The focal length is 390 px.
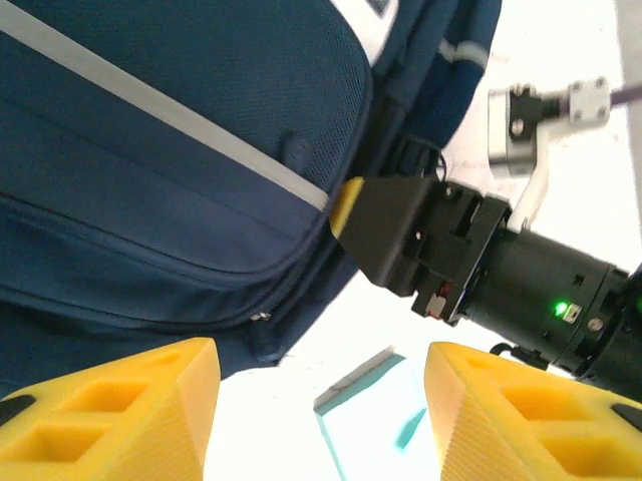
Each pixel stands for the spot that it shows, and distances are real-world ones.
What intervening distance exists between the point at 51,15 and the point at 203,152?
0.066 m

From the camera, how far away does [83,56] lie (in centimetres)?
13.6

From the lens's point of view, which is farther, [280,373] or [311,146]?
[280,373]

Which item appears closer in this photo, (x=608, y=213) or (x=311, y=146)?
(x=311, y=146)

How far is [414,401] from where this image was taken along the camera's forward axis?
29.7 centimetres

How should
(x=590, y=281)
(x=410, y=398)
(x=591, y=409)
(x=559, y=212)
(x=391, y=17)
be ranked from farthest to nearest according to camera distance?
(x=559, y=212) → (x=410, y=398) → (x=391, y=17) → (x=590, y=281) → (x=591, y=409)

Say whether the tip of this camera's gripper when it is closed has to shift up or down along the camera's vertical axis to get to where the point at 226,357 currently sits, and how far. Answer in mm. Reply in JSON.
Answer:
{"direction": "down", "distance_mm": 31}

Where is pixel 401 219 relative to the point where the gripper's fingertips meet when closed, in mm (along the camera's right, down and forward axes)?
(38, -39, 89)

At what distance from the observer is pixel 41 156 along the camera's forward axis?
13.2 centimetres

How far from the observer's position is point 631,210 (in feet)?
1.570

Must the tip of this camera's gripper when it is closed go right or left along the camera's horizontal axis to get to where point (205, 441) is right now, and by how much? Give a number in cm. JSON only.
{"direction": "left", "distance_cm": 2.6}

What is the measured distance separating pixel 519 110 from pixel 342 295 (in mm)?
153

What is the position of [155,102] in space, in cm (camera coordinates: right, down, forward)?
(-6.2, -5.2, 14.7)

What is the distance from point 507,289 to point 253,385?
154 mm

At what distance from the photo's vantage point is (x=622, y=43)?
473 millimetres

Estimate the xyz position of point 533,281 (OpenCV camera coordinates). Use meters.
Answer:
(0.093, 0.018, 0.168)

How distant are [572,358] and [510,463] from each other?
0.451 feet

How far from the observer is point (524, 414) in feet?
0.235

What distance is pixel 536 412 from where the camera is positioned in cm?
7.1

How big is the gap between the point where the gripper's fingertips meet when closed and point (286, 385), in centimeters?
16.6

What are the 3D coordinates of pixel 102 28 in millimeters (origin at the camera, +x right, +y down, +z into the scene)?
(-78, -76, 139)

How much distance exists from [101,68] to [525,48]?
386 millimetres

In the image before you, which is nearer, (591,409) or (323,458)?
(591,409)

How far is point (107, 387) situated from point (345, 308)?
208 millimetres

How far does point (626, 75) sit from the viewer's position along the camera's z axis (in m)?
0.477

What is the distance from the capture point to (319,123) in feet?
0.603

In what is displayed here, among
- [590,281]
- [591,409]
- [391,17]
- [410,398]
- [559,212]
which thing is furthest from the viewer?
[559,212]
